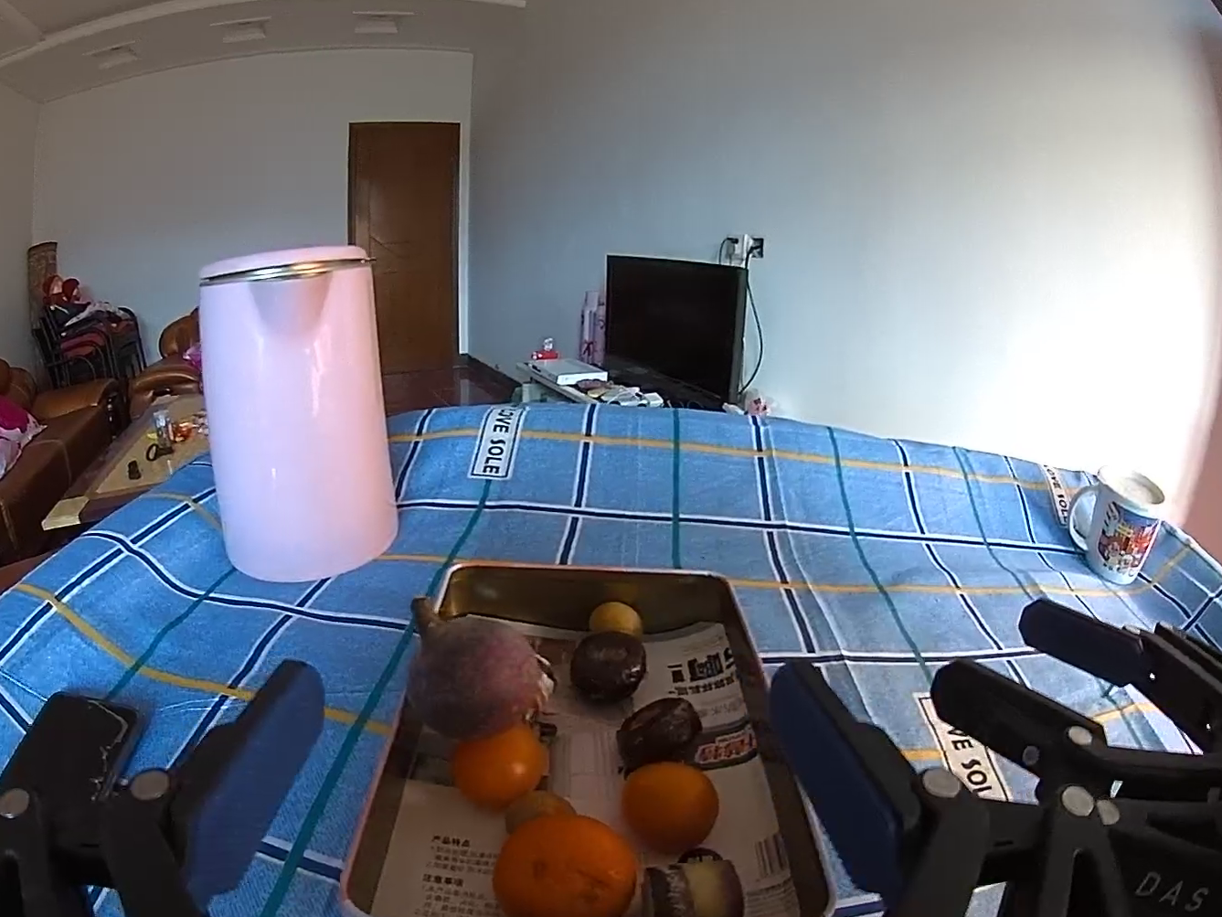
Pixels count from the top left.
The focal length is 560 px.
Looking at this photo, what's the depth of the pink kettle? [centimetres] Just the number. 28.8
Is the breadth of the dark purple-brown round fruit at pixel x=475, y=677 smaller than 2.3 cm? No.
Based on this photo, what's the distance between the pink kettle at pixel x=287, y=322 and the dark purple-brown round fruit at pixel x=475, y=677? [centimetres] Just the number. 23.3
